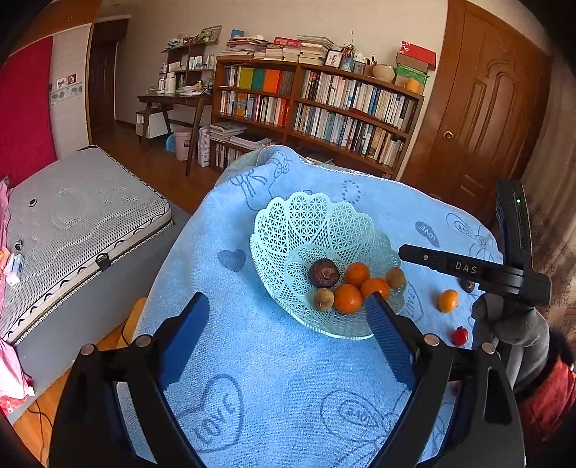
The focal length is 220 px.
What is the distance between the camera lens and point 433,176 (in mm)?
1267

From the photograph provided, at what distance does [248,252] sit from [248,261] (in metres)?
0.01

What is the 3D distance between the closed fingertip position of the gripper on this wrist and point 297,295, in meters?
0.15

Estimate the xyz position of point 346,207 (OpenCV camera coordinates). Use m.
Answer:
(0.095, -0.046, 0.340)

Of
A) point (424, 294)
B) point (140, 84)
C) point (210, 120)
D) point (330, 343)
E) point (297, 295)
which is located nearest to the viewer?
point (330, 343)

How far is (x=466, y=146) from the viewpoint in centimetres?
102.2

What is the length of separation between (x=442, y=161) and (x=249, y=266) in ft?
5.10

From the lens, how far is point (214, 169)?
6.868 feet

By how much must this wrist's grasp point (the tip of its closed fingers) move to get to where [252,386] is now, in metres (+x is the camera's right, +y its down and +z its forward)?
(-0.030, 0.103, 0.037)

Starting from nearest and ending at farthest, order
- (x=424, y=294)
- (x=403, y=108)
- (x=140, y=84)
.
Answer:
1. (x=424, y=294)
2. (x=403, y=108)
3. (x=140, y=84)

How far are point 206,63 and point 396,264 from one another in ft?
8.12

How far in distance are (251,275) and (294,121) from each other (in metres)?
1.52

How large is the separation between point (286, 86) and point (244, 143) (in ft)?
1.99

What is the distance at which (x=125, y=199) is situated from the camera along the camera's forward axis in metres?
0.89

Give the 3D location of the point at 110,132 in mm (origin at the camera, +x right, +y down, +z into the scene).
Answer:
(-3225, -1907, 2789)

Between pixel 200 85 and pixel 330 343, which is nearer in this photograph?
pixel 330 343

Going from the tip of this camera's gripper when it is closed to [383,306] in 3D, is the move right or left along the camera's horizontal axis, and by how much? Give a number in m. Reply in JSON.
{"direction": "right", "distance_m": 0.051}

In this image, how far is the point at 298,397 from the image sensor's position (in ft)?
0.59

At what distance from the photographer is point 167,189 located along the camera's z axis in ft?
5.70

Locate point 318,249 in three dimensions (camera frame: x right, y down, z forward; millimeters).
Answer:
(49, 20, 334)

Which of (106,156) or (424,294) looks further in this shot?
(106,156)

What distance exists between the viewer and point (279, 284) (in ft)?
0.87

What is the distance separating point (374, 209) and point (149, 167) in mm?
2343

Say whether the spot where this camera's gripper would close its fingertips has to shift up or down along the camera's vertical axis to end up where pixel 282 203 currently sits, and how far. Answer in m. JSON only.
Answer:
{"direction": "up", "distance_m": 0.080}

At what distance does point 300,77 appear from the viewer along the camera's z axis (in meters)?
1.23

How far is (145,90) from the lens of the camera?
246.1cm

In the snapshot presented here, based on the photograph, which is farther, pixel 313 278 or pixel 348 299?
pixel 313 278
